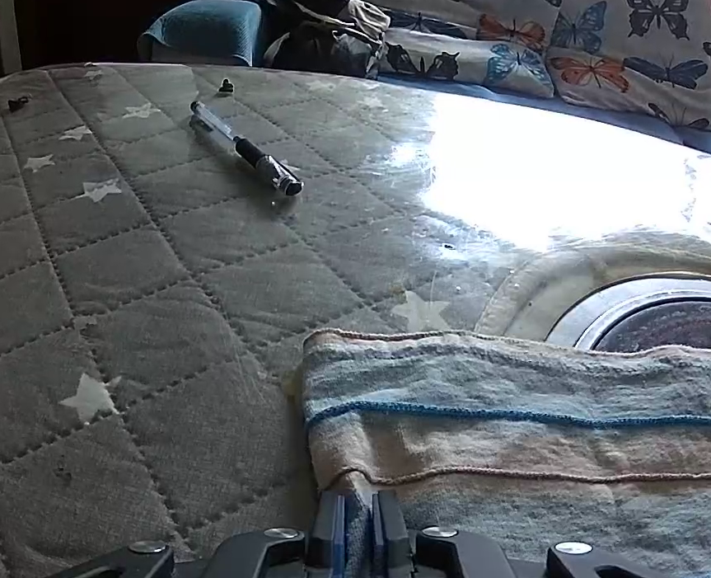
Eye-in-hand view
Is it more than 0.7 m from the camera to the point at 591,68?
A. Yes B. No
A.
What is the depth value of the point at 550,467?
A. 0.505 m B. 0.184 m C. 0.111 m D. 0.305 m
B.
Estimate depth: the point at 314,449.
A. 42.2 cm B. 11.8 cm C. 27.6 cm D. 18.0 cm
D.
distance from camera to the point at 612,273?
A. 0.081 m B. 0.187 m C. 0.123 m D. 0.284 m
D.
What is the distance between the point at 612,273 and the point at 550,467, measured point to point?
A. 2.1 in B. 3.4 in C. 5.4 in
C.
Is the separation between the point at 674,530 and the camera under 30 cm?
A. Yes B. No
A.
